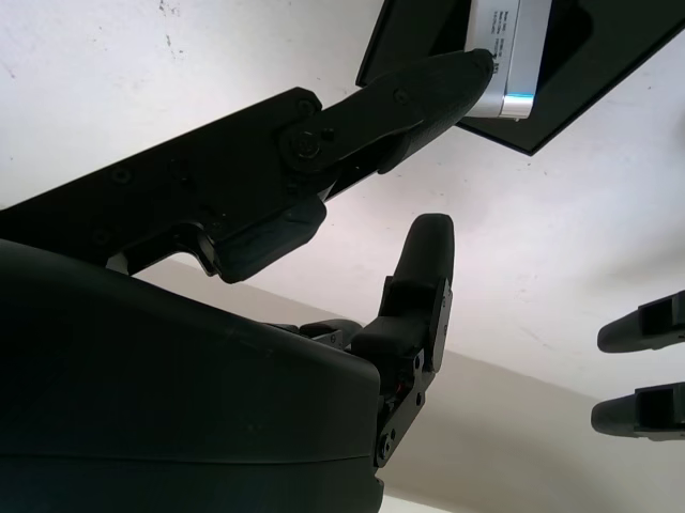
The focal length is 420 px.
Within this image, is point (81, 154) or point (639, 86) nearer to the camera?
point (639, 86)

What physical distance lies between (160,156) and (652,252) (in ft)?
1.107

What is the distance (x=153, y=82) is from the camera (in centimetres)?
27.8

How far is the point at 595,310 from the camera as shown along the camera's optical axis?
408 mm

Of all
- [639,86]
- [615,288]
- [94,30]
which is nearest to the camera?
[639,86]

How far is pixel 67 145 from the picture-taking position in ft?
1.302

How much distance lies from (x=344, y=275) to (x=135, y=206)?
439mm

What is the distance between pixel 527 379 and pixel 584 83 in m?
0.655

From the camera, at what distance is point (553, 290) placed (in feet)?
1.292

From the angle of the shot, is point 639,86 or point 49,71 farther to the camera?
point 49,71

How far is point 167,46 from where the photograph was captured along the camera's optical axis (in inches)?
9.66

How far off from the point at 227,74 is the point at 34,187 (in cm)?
43.2

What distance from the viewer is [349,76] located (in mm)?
228

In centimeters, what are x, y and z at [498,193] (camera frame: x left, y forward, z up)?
(-10.0, 28.5, 4.3)

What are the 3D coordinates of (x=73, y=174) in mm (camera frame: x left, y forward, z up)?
(305, 456, 91)

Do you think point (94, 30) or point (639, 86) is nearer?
point (639, 86)

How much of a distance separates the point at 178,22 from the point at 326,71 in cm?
8.5

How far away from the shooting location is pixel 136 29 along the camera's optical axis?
24.0 centimetres

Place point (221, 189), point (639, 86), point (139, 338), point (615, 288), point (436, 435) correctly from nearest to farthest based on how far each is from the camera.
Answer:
point (139, 338) < point (221, 189) < point (639, 86) < point (615, 288) < point (436, 435)

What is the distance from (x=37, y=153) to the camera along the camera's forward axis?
0.433m

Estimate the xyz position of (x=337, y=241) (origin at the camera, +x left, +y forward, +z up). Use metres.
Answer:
(0.014, 0.427, 0.017)

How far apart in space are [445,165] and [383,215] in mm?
90

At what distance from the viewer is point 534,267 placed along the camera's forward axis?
0.365 metres
